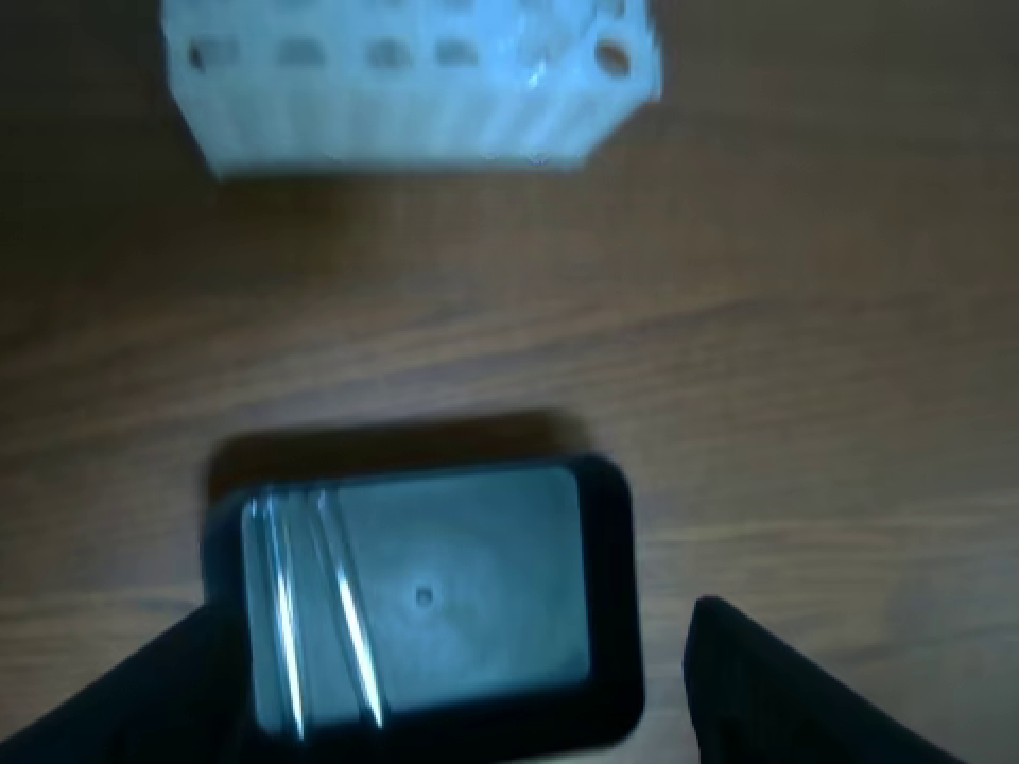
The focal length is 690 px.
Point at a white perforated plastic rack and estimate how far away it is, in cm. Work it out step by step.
Pixel: (323, 85)
Edges: (170, 88), (659, 88)
Apparent size = 659 - 170 = 489 px
Actual size ≈ 18.5 cm
Distance = focal length · actual size / apparent size = 690 · 18.5 / 489 = 26.1 cm
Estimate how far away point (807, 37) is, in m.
0.385
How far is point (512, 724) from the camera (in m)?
0.327
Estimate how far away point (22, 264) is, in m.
0.301
